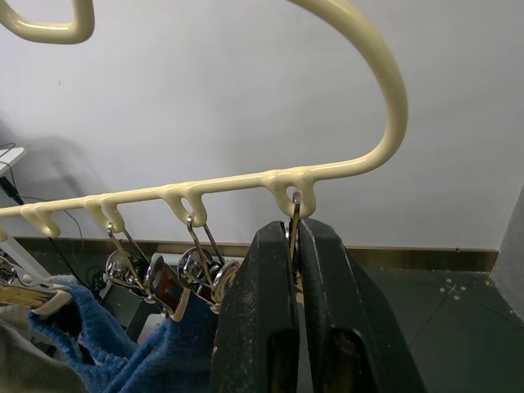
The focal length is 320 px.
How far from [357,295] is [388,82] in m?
0.052

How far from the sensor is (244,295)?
0.067 meters

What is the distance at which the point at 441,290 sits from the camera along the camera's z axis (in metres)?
0.968

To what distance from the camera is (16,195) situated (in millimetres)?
872

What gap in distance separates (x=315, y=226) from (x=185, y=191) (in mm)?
59

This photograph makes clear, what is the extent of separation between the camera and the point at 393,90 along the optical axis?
0.080 meters

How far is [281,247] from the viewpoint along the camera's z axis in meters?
0.080

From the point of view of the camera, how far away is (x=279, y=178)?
0.105 m

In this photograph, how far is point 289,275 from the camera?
0.071 metres

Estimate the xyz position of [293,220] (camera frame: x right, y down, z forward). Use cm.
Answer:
(1.0, 0.9, 10.1)

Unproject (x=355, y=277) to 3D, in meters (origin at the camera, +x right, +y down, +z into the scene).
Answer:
(0.021, 0.019, 0.070)

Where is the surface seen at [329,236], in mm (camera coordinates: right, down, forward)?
(18, 11, 83)

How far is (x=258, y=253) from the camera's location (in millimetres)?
78

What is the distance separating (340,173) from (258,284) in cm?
4.8

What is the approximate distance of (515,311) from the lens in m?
0.883
